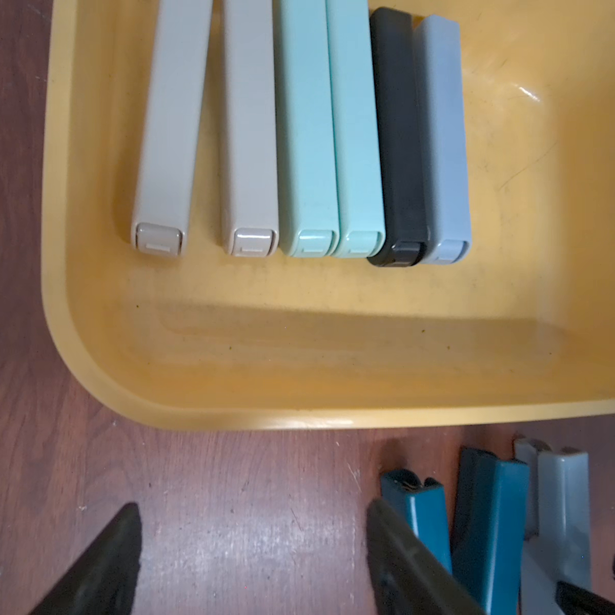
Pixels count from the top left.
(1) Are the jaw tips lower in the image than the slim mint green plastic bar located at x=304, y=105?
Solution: Yes.
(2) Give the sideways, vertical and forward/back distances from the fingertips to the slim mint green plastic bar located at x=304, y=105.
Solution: It's 2.5cm right, 9.7cm up and 15.4cm forward.
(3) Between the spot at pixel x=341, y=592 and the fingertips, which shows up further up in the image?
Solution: In the image, the fingertips appear further up.
